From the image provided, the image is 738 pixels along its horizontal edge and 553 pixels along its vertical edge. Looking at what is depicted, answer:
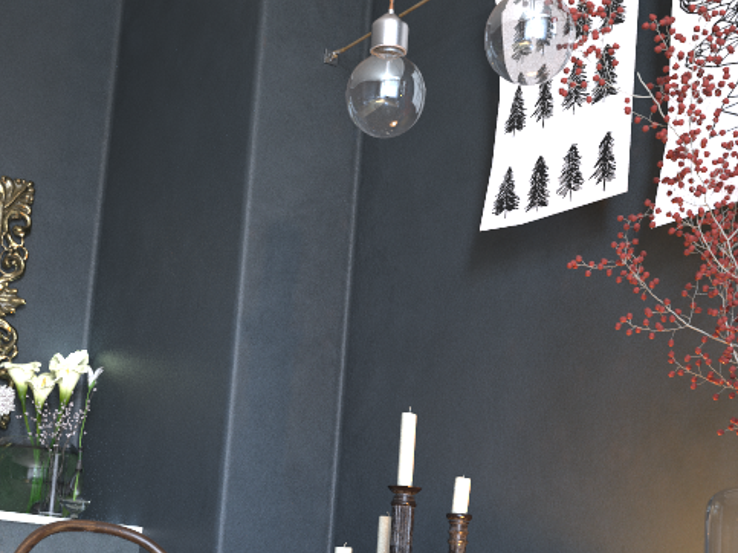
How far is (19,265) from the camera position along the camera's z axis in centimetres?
405

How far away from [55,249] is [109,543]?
1097 mm

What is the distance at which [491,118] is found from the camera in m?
2.96

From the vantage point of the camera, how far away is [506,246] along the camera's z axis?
2820 mm

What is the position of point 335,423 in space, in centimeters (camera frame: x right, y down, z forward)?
(-8, 36, 327)

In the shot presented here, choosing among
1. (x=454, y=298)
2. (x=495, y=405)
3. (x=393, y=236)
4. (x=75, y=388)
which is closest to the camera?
(x=495, y=405)

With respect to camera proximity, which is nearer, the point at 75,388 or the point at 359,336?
the point at 359,336

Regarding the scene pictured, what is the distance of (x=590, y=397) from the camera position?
250 centimetres

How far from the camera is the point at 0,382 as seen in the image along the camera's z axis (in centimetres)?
397

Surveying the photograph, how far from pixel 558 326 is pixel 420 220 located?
610mm

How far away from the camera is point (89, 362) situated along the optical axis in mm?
4098

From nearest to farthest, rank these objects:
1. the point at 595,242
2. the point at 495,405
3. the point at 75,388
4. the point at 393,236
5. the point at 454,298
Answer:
the point at 595,242 → the point at 495,405 → the point at 454,298 → the point at 393,236 → the point at 75,388

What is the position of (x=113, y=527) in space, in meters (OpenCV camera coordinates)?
(-0.51, 0.50, 2.64)

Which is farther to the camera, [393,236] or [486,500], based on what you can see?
[393,236]

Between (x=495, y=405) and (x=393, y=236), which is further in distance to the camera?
(x=393, y=236)

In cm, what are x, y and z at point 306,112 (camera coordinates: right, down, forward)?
(-16, -40, 340)

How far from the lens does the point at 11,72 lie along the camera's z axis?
4190 millimetres

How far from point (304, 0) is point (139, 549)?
1458 mm

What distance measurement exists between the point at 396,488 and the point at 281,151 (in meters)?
1.23

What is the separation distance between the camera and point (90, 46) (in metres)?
4.34

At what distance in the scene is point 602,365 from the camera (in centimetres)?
249

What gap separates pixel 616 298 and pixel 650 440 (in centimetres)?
28

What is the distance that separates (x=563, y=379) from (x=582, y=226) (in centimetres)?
29
